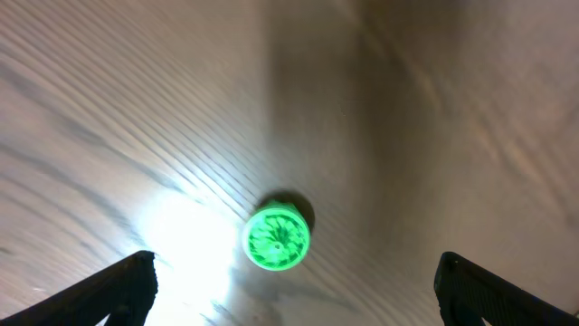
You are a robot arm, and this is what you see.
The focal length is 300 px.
Determine the left-right offset of the green round toy at pixel (276, 232) from the fingertips.
=> 0.4 inches to the left
After going 7 inches forward, am I still short of the green round toy at pixel (276, 232)? (Y/N)
=> N
